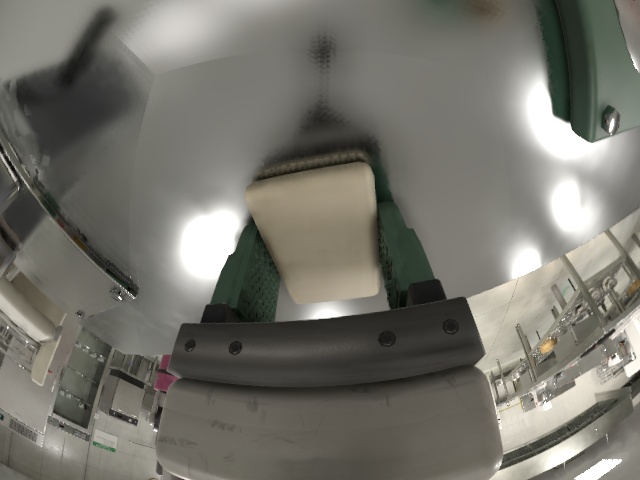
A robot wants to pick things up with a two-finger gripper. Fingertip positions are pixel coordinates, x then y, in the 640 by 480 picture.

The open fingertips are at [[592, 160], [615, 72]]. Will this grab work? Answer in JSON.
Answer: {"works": true}

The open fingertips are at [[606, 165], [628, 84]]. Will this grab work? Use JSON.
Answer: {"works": false, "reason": "misses"}

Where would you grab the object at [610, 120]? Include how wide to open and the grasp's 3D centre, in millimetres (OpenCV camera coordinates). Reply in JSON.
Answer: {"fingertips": [[597, 147], [613, 87]], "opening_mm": 36, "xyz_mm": [144, -61, 47]}

